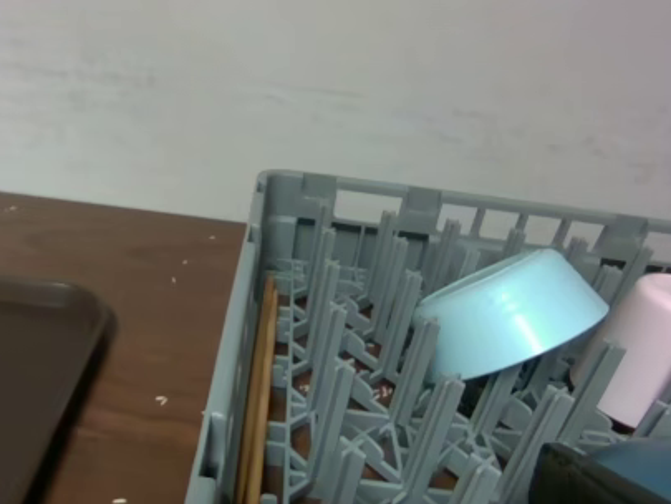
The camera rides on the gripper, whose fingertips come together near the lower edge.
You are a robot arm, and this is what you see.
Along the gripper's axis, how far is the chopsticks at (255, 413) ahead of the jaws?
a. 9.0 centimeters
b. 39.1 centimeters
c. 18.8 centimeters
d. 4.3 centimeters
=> c.
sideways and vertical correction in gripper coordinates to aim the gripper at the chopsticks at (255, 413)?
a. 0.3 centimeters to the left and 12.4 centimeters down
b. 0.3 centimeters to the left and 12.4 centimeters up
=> a.
